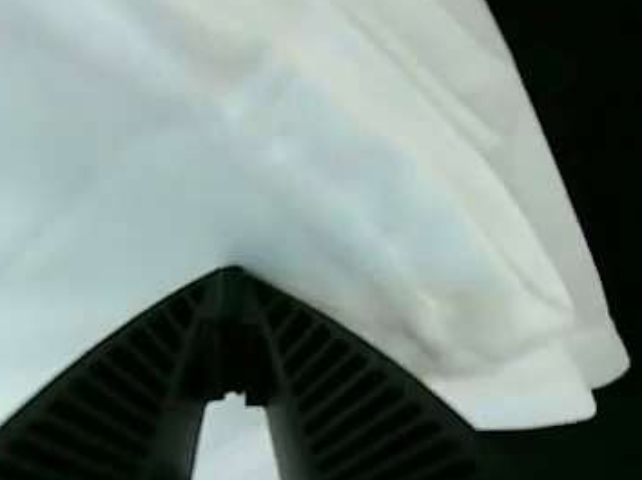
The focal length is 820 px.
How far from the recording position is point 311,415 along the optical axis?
11.4 centimetres

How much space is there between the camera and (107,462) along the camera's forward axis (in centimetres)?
10.6

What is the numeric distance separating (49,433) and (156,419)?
1.4cm

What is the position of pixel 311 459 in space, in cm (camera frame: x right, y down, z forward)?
(-0.1, 2.8, 10.8)

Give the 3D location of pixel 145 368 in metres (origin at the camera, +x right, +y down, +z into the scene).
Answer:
(-0.025, 0.019, 0.121)

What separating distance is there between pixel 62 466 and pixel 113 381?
0.056ft

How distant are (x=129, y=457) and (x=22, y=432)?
15mm

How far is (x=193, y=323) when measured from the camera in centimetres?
13.4

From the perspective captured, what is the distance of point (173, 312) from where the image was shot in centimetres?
13.6

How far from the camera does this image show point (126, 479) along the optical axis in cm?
10.3

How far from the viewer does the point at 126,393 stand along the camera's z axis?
117 mm

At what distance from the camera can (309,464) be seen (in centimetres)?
10.8

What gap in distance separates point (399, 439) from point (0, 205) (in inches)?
3.10

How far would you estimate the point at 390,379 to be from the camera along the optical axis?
0.12 m

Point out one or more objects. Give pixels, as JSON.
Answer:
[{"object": "white shirt", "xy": [24, 86]}]
